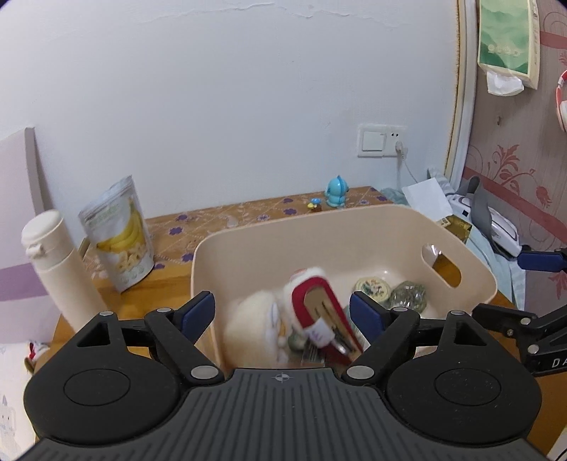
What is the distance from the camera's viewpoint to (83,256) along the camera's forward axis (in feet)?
1.452

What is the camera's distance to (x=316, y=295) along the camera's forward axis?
23.5cm

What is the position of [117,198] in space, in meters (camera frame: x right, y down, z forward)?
(-0.253, -0.053, 0.349)

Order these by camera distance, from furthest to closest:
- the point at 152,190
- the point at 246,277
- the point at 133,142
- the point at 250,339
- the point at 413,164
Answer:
the point at 413,164
the point at 152,190
the point at 133,142
the point at 246,277
the point at 250,339

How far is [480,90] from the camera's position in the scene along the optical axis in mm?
573

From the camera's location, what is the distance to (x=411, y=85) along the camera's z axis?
599 mm

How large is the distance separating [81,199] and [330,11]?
28.60 inches

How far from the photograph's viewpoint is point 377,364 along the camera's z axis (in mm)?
63

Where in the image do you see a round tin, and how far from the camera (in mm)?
(373, 288), 348 mm

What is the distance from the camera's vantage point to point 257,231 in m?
0.310

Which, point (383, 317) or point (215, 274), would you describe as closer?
point (383, 317)

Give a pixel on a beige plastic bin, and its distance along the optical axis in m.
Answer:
[471,262], 0.252 m

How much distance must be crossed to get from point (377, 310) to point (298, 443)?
0.081 meters

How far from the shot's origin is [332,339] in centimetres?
23.4

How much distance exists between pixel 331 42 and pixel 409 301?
56.1 centimetres

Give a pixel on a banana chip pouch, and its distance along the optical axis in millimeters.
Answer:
(121,234), 355 millimeters

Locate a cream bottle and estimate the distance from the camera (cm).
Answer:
[57,270], 21.2 cm

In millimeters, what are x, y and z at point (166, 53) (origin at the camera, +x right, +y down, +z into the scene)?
(-232, -360, 403)

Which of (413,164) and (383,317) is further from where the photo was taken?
(413,164)

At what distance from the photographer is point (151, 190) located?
1.783ft

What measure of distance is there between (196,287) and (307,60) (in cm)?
52.8

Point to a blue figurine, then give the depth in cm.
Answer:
(337, 192), 58.5 cm
